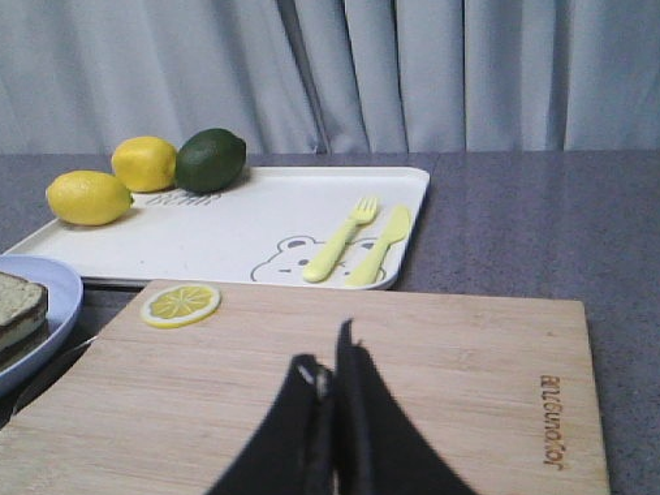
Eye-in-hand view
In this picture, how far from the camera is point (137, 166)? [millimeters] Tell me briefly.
Looks like 725 millimetres.
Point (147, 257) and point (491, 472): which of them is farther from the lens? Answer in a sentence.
Point (147, 257) is further away.
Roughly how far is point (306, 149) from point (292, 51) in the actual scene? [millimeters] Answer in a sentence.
They're about 129 millimetres apart.
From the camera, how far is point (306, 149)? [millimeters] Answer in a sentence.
It's roughly 845 millimetres from the lens.
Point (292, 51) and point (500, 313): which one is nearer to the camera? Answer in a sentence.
Point (500, 313) sits closer.
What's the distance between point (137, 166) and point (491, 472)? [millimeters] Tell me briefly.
Just about 546 millimetres.
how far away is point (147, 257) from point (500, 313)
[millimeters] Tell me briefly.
Around 333 millimetres, point to point.
